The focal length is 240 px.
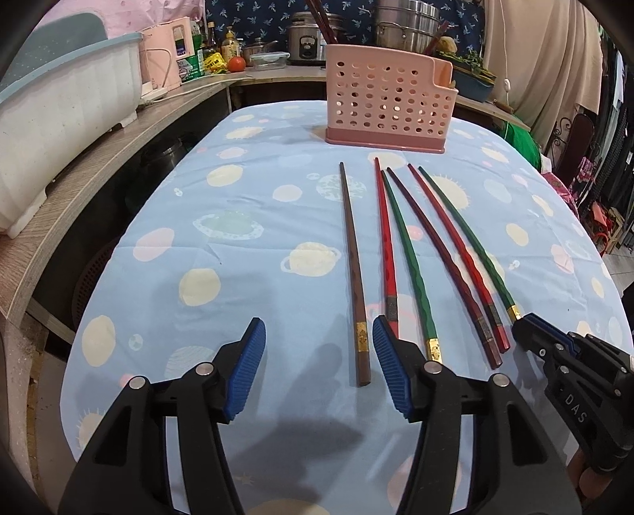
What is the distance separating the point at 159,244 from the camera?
7.68 inches

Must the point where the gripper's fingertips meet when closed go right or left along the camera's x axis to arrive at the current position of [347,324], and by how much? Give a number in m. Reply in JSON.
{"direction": "right", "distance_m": 0.019}

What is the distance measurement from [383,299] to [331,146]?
23.5 cm

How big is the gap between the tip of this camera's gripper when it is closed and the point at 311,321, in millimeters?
24

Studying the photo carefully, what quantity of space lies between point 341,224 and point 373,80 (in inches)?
7.90

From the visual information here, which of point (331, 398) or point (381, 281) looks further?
point (381, 281)

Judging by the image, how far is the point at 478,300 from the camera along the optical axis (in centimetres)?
15.9

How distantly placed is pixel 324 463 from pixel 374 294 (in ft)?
0.380

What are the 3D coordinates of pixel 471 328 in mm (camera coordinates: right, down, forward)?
(110, 52, 144)

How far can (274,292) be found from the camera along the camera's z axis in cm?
16.7

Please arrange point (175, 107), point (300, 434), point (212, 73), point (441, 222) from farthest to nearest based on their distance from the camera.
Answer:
point (212, 73) > point (175, 107) > point (441, 222) > point (300, 434)

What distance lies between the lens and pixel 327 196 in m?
0.235

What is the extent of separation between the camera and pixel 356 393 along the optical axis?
0.403 ft

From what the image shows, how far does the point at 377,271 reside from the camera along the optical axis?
0.583 ft

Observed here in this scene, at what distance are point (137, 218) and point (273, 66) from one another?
2.688ft

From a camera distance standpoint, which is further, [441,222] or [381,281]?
[441,222]

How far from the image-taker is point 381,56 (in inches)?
8.36

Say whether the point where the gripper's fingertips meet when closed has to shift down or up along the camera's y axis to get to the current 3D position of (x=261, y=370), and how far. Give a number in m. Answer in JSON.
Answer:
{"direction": "down", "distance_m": 0.033}

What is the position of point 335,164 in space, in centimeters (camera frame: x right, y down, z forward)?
(2.1, -11.1, 27.7)

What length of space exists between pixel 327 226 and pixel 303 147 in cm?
16.1

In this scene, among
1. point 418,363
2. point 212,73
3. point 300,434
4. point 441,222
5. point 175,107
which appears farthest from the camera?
point 212,73

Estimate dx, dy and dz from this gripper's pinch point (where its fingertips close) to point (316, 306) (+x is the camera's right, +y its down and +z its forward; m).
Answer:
(-0.001, -0.002, 0.029)

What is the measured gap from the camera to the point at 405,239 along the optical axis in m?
0.195

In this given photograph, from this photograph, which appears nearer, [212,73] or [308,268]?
[308,268]

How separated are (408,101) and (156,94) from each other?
557mm

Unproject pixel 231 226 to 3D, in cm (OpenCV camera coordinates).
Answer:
(-7.8, -2.8, 20.9)

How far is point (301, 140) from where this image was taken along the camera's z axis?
32.3 cm
